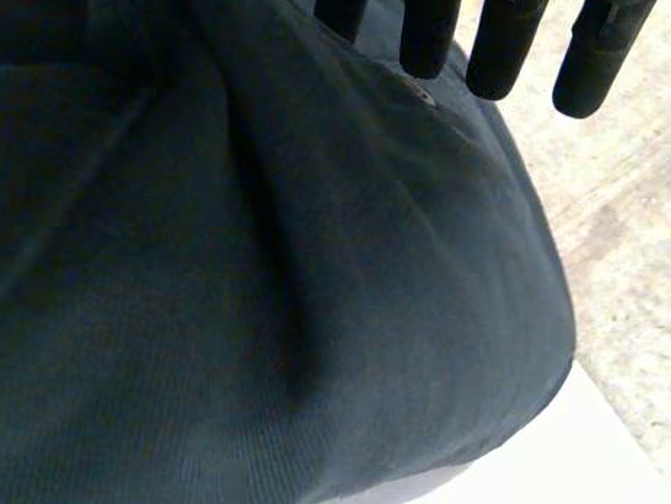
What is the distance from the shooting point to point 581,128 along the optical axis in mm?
626

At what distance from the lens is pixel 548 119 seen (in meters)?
0.65

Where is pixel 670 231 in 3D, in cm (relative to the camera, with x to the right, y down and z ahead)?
(33.0, -2.0, 56.1)

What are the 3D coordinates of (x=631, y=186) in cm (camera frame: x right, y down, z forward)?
(30.6, -6.8, 58.8)

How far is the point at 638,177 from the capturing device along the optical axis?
1.920 ft

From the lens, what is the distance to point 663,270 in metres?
0.56

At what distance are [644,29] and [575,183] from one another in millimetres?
180

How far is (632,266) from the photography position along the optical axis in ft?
1.88

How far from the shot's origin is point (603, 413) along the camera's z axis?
499mm

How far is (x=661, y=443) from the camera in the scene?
0.53 meters

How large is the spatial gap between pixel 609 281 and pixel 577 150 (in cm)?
14.8

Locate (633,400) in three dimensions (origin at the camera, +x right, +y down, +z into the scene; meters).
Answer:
(0.289, 0.144, 0.552)

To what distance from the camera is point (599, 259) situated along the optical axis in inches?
23.33

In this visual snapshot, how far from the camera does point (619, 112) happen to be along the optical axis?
606 mm
